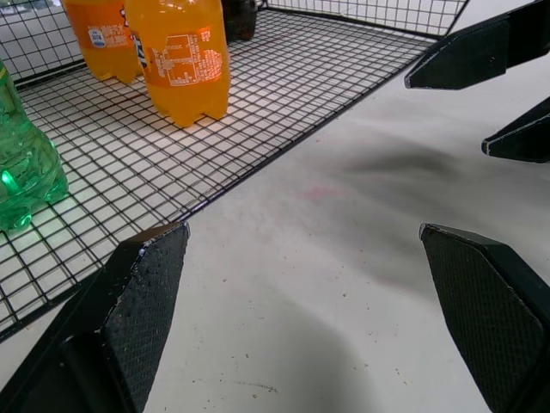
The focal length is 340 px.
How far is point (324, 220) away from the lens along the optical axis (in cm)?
18.5

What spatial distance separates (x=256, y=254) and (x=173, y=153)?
11.5cm

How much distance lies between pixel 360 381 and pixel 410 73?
0.15 meters

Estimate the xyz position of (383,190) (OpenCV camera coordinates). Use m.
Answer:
(0.065, -0.010, 0.200)

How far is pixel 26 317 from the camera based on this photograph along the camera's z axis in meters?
0.15

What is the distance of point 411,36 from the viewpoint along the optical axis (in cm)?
38.4

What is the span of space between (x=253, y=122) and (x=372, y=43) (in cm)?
20.0

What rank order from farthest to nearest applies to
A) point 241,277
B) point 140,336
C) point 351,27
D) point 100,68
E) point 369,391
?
point 351,27, point 100,68, point 241,277, point 369,391, point 140,336

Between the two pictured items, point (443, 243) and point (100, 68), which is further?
point (100, 68)

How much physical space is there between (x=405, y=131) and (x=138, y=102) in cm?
22.9

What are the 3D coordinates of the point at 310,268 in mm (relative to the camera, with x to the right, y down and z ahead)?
(17, 29, 162)

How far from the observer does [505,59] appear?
0.17m

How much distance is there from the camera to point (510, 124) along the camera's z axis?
129mm

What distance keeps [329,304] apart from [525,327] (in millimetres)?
92

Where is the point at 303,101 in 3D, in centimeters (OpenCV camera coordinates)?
(2.5, -9.0, 28.9)

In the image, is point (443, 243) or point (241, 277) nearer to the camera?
point (443, 243)

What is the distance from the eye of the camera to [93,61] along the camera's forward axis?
0.32 m

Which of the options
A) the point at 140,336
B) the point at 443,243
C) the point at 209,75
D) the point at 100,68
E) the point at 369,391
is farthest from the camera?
the point at 100,68

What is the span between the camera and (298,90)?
1.000 feet

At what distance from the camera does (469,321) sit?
78mm

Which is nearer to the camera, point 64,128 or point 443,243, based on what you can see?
point 443,243

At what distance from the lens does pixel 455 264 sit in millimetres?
86

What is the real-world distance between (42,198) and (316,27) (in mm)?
375
